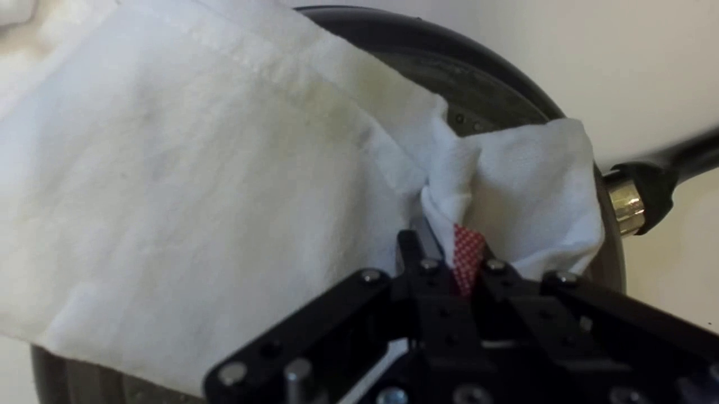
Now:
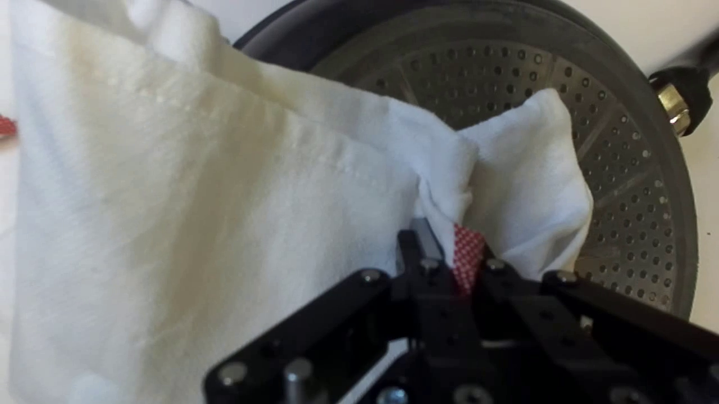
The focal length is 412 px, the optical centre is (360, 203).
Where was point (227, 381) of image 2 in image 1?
on the gripper
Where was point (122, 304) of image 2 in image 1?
out of view
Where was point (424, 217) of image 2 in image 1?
moved
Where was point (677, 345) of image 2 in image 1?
on the gripper
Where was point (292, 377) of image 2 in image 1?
on the gripper
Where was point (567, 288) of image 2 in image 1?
on the gripper
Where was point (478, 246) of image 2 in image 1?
on the gripper
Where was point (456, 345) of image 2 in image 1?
on the gripper
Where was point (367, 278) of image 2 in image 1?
on the gripper
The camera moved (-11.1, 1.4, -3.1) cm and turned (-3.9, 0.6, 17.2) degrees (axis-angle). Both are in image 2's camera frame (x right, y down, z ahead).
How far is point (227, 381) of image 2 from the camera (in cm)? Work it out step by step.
Match in image 1: it moves with the camera, so can't triangulate
Depth ≈ 8.1 cm
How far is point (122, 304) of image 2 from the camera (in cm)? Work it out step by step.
Match in image 1: out of view, so can't triangulate
Depth ≈ 14.9 cm
